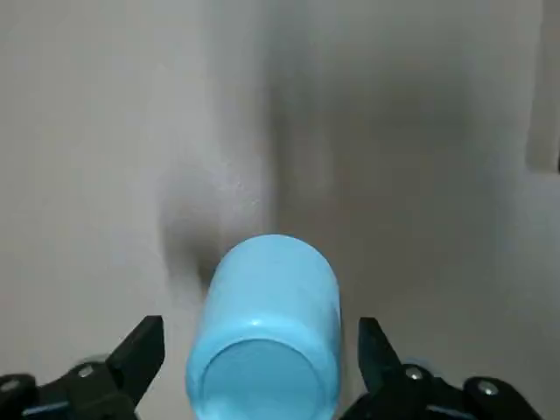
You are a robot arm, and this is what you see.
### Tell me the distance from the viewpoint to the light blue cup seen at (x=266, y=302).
12.2 cm

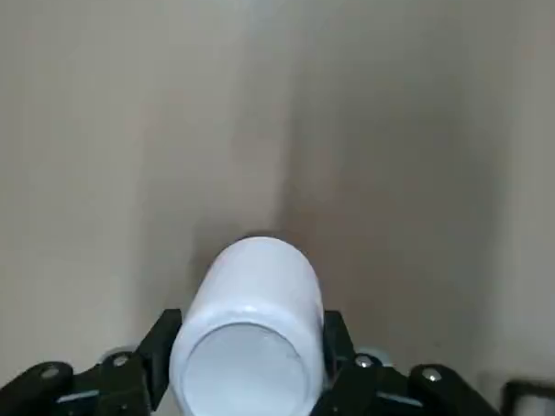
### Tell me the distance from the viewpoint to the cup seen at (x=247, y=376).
12.6 cm

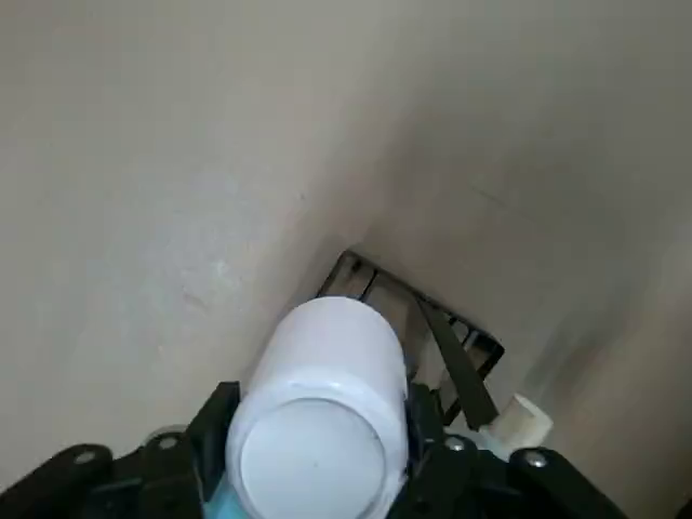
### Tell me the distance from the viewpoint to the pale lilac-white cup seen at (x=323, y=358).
13.7 cm

